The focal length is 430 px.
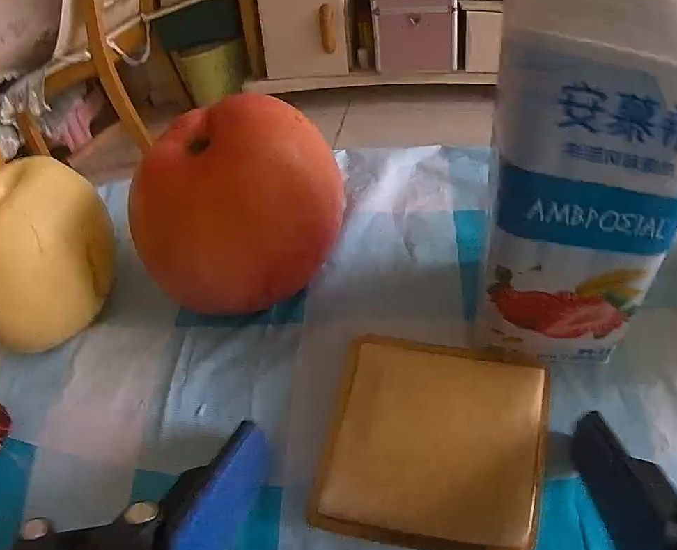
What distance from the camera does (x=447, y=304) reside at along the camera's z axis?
142mm

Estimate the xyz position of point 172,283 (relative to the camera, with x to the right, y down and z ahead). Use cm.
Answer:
(-5.5, 0.2, 13.5)

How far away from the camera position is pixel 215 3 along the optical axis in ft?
3.374

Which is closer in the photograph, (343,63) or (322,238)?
(322,238)

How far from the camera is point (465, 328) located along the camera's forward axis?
0.134 meters

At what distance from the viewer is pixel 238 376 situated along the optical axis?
138mm

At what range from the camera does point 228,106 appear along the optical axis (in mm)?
128

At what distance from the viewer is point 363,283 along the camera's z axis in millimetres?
154

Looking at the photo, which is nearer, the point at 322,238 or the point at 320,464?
the point at 320,464

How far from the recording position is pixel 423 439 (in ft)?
0.341

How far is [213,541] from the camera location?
3.02 inches

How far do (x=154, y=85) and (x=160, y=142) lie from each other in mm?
1483

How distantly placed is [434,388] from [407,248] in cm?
6.5

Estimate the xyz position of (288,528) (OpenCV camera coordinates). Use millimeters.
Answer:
(-16, 69, 102)

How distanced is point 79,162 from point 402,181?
157.9cm

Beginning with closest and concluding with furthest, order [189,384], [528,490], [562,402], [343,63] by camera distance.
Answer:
[528,490] < [562,402] < [189,384] < [343,63]

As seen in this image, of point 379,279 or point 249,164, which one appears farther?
point 379,279

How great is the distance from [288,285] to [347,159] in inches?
3.70

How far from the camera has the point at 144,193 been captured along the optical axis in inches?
4.96

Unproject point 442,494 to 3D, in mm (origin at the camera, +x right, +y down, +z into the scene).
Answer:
(24, 55, 94)

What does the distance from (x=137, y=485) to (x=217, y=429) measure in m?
0.035

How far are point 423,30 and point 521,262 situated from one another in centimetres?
105.3

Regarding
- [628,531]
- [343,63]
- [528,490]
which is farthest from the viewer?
[343,63]
